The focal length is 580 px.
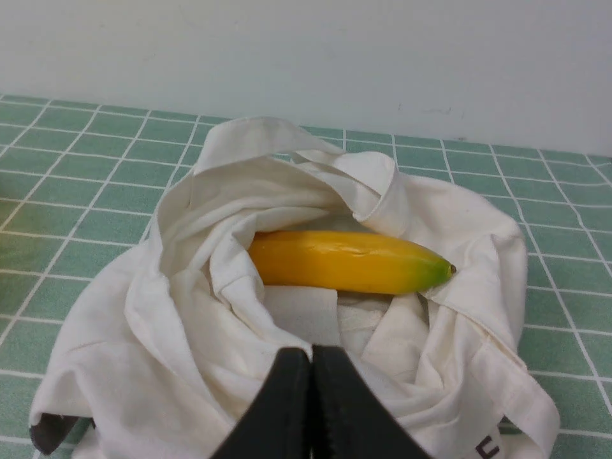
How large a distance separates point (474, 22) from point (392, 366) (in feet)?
1.125

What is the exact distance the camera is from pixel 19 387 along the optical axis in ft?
0.936

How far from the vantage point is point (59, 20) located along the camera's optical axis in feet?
1.646

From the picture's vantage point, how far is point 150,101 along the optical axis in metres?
0.552

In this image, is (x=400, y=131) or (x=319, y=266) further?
(x=400, y=131)

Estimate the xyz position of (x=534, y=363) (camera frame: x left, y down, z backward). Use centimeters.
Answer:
(-13.3, 7.8, -34.4)

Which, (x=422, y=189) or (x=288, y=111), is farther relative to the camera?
(x=288, y=111)

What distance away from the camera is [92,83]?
538 millimetres

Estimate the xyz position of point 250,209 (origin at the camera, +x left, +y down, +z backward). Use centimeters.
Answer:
(3.2, -1.2, -33.1)

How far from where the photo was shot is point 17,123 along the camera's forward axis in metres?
0.503

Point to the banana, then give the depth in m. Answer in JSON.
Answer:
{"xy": [348, 261], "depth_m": 0.323}

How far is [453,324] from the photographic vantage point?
0.977 ft

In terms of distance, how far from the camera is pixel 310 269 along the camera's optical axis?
32.8cm

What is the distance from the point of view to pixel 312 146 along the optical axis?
1.143 feet

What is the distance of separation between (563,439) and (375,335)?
0.354ft

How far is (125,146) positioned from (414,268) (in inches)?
11.57

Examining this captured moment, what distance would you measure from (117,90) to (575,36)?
1.358ft

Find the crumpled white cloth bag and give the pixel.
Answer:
[178, 338]
